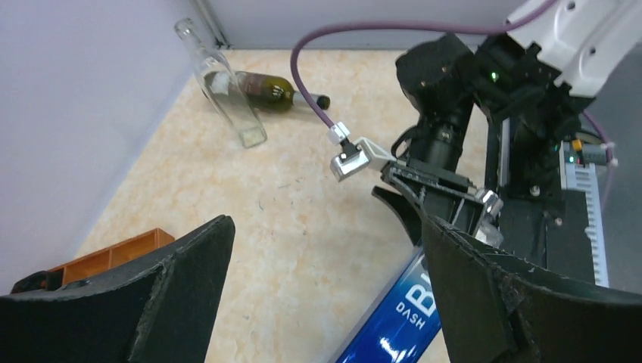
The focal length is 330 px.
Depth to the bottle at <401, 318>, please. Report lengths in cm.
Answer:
34 cm
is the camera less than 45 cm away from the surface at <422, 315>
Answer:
yes
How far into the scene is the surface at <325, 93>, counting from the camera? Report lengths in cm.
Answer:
70 cm
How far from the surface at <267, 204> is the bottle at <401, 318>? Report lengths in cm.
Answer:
32 cm
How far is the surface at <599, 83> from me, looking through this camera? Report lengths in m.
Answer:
0.37 m
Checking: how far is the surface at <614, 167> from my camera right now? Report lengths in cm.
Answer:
48 cm
